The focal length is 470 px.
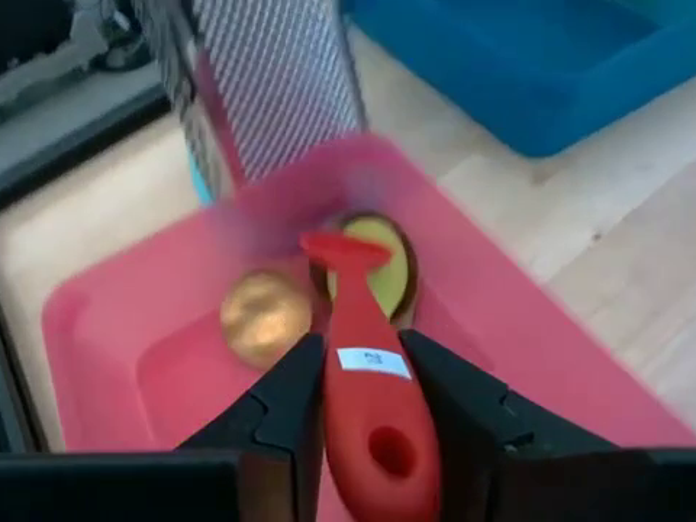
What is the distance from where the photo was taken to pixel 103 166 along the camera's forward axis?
0.37m

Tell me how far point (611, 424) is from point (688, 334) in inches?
2.97

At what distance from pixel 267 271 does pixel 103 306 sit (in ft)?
0.28

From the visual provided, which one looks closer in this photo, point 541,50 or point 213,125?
point 213,125

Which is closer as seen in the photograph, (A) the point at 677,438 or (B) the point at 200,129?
(A) the point at 677,438

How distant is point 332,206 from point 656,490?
231 millimetres

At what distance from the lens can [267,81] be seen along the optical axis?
8.52 inches

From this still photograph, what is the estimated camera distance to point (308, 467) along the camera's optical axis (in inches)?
2.83

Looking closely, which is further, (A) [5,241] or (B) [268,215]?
(A) [5,241]

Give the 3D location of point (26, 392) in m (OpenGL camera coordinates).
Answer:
(-0.192, -0.078, -0.264)

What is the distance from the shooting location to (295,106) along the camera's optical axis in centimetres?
23.1

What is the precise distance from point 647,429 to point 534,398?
0.05 metres

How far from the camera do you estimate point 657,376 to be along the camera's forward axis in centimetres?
22.4

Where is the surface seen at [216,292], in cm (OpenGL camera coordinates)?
(-7.6, -1.8, -26.7)

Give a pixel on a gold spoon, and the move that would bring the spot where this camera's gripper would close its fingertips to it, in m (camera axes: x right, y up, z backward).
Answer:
(263, 318), offset (-0.048, -0.010, -0.140)

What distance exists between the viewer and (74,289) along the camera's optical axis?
0.717ft

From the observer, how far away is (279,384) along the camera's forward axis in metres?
0.08

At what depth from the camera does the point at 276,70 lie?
214mm

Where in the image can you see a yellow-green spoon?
(384, 283)
